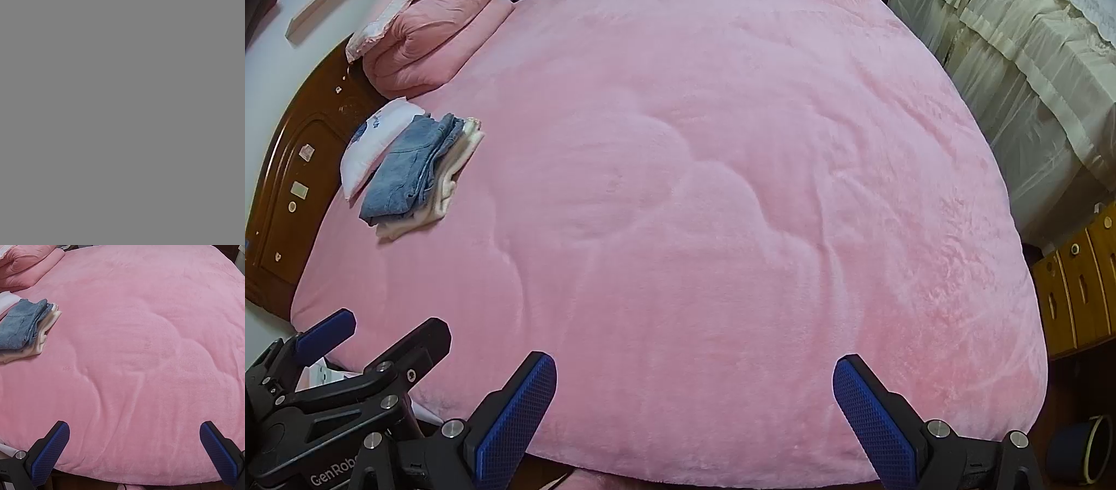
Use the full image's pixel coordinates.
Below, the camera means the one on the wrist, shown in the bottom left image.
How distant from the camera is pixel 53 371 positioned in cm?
53.1

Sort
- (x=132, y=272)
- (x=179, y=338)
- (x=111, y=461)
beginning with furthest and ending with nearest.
(x=132, y=272) > (x=179, y=338) > (x=111, y=461)

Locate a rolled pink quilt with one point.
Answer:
(23,264)

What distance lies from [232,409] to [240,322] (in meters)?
0.421

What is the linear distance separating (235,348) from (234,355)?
1.65 inches

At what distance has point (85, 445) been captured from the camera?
390 millimetres

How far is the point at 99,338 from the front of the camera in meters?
0.568

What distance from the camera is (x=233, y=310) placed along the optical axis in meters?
0.570

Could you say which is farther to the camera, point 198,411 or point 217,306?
point 217,306

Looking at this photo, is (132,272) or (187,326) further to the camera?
(132,272)

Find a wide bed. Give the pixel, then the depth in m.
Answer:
(152,342), 0.525 m

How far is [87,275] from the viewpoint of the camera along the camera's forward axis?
889 millimetres

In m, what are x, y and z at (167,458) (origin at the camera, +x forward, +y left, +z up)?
(0.339, -0.111, -0.235)

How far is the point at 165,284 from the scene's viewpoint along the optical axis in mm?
706

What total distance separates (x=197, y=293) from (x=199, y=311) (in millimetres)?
150

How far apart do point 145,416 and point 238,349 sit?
44.4 centimetres

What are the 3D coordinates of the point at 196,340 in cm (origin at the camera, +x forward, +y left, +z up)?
(50.6, -26.5, 10.0)

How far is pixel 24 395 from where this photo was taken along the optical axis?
1.654ft

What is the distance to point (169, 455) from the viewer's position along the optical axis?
34.2 centimetres
